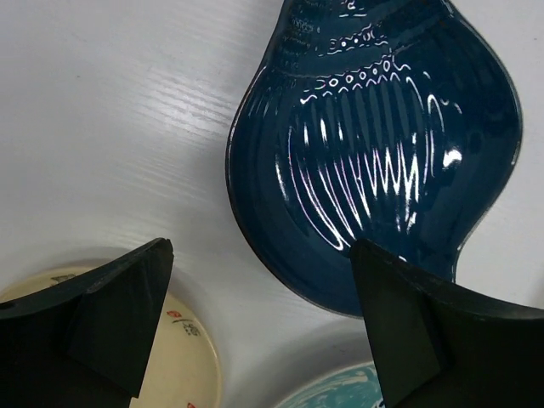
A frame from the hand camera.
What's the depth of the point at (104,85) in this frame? 18.2 centimeters
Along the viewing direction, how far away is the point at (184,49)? 18.3 centimeters
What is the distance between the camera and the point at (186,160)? 19.3 centimeters
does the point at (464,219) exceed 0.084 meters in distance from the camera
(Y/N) Y
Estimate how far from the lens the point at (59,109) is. 18.2 centimeters
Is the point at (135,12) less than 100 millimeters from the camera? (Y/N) N
